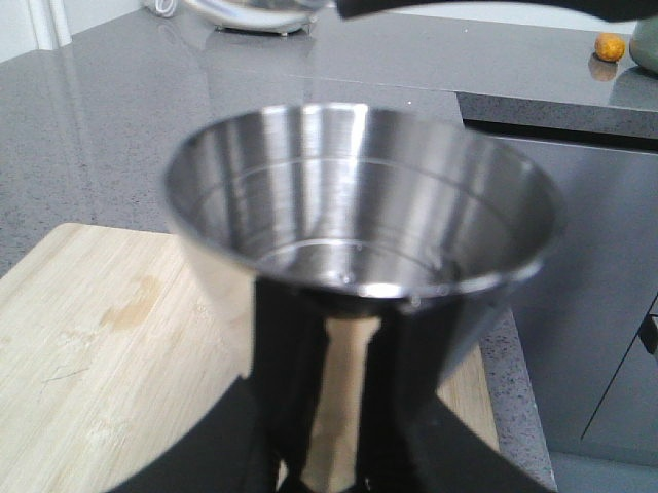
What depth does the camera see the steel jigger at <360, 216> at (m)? About 0.139 m.
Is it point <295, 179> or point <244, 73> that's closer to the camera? Point <295, 179>.
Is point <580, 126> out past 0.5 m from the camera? Yes.
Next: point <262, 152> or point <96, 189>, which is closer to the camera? Point <262, 152>.
